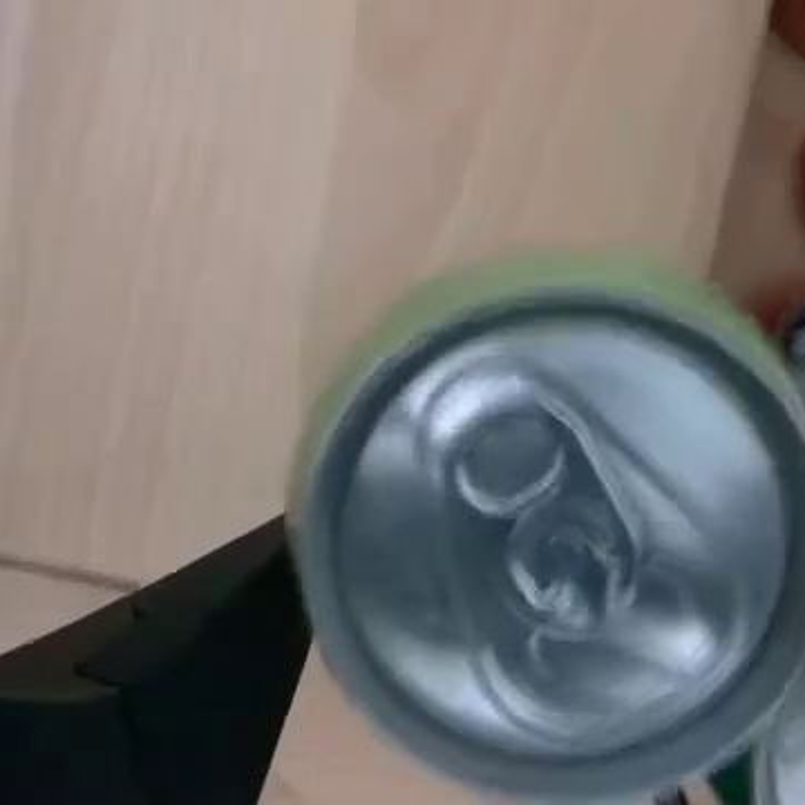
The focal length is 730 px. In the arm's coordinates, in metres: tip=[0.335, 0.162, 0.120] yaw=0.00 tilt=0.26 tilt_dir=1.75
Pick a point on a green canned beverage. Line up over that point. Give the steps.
Green canned beverage: at (566, 515)
Where the gripper would land: (565, 529)
Error right in the image ≈ -0.001 m
Error up in the image ≈ 0.009 m
Image right, in the arm's axes = (cos(yaw), sin(yaw)) = (cos(0.00), sin(0.00)) = (1.000, 0.000)
Image up, in the arm's axes = (-sin(yaw), cos(yaw)) = (0.000, 1.000)
Move = error right · image right + error up · image up = -0.001 · (1.000, 0.000) + 0.009 · (0.000, 1.000) = (-0.001, 0.009) m
New position = tip + move = (0.335, 0.162) + (-0.001, 0.009) = (0.334, 0.171) m
Distance to move = √((-0.001)² + 0.009²) = 0.009 m
Lined up before the move (within 0.02 m)? 0.009 < 0.02, so yes
